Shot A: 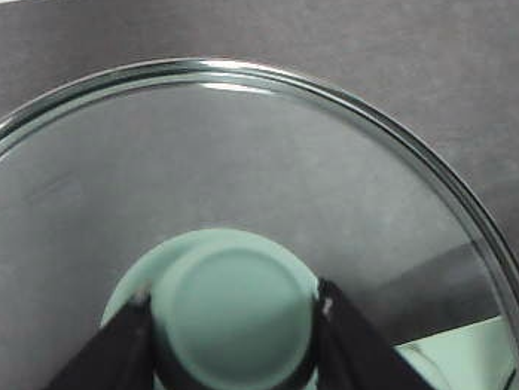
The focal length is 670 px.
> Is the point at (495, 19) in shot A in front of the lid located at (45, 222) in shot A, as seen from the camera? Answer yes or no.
no
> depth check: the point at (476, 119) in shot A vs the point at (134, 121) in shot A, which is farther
the point at (476, 119) in shot A
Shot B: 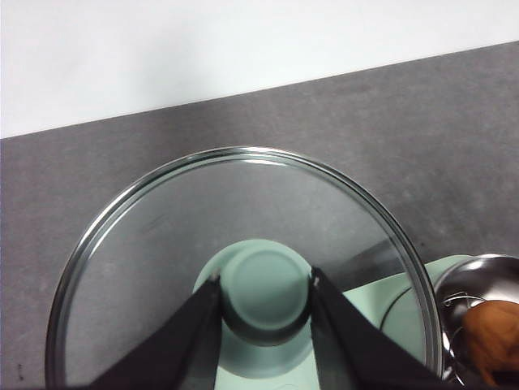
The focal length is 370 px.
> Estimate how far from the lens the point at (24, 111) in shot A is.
0.161 meters
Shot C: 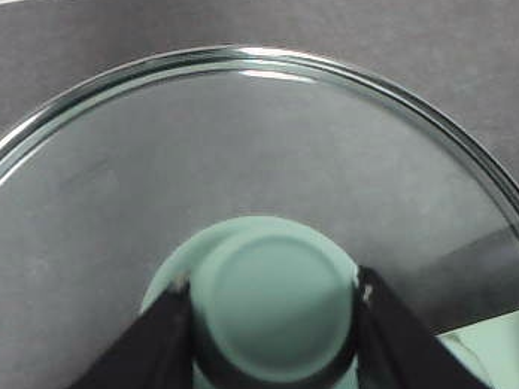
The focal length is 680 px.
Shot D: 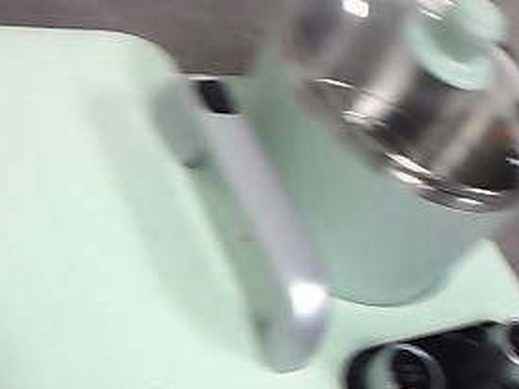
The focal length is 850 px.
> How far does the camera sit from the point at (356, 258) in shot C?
0.209 meters
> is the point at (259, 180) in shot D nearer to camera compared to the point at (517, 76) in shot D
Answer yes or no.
yes
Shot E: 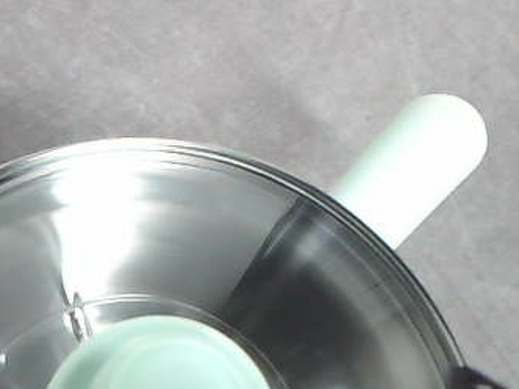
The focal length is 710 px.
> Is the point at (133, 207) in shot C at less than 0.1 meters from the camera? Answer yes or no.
no
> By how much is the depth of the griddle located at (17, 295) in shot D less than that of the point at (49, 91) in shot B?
0.114 meters
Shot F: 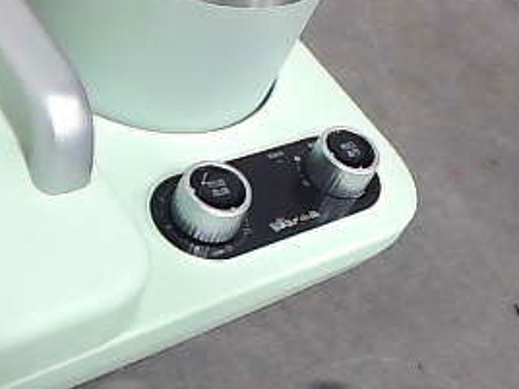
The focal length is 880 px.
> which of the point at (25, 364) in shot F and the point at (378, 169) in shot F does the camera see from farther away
the point at (378, 169) in shot F
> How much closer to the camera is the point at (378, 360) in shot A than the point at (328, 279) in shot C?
0.021 meters
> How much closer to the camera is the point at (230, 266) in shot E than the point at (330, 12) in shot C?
0.327 meters
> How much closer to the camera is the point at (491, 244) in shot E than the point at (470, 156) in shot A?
0.121 meters
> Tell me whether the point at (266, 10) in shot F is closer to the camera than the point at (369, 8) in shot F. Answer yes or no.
yes
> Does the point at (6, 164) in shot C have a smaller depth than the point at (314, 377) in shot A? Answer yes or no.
no
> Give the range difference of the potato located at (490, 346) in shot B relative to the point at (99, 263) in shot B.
0.136 meters
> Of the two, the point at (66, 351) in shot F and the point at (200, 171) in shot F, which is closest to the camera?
the point at (66, 351) in shot F
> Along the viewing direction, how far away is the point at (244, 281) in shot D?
0.353 meters
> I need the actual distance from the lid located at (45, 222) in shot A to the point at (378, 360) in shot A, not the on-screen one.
0.101 meters
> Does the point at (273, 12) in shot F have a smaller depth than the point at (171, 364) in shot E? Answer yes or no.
no
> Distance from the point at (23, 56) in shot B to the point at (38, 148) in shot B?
0.123 meters
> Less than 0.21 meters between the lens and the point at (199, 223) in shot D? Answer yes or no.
no
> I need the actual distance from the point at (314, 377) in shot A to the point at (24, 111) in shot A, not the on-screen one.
0.094 meters
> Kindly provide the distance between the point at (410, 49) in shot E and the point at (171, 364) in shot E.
0.334 meters
